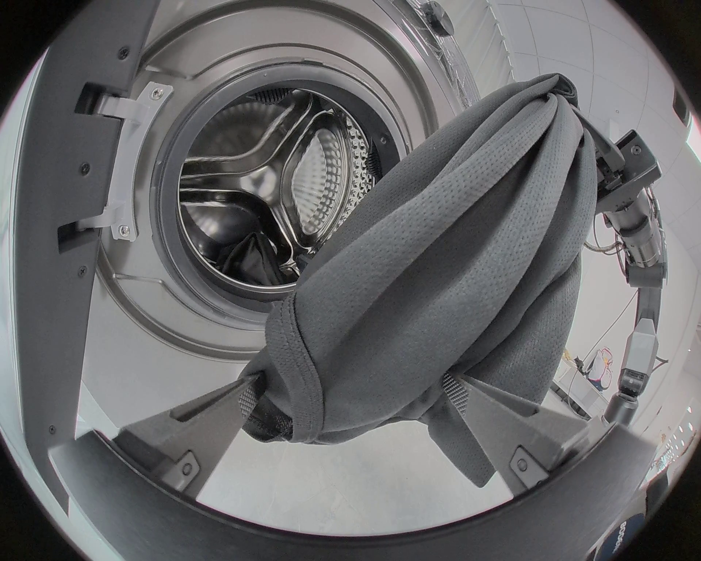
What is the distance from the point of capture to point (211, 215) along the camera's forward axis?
0.356 metres

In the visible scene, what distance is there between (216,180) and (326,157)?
0.276m

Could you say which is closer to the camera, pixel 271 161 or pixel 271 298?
pixel 271 298

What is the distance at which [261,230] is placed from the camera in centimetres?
44.1

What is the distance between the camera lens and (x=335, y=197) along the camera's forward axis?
1.702 feet

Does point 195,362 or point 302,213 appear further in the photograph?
point 302,213

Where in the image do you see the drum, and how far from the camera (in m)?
(240, 168), 0.334 m

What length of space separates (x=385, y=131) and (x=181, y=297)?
0.979 ft

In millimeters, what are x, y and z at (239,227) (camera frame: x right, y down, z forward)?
(-264, -126, 405)

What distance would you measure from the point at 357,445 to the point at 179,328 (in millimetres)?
493

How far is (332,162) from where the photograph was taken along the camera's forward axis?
1.498 feet

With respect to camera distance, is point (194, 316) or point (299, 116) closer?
point (194, 316)

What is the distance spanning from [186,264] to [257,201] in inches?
12.06

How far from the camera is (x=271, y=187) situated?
39.5 cm

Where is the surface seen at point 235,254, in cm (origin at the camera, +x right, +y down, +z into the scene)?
(-23.3, -5.4, 34.9)

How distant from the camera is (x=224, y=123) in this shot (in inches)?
10.74

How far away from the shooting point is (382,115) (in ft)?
0.560

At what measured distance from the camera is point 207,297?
175mm
